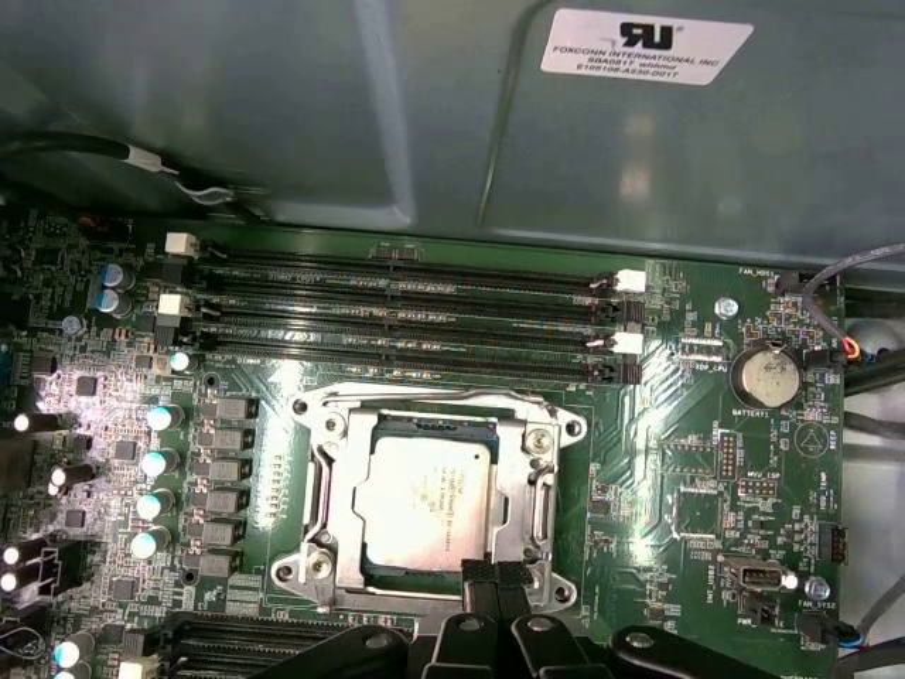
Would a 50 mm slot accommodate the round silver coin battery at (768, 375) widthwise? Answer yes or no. Yes.
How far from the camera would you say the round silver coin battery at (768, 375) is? 190 mm.
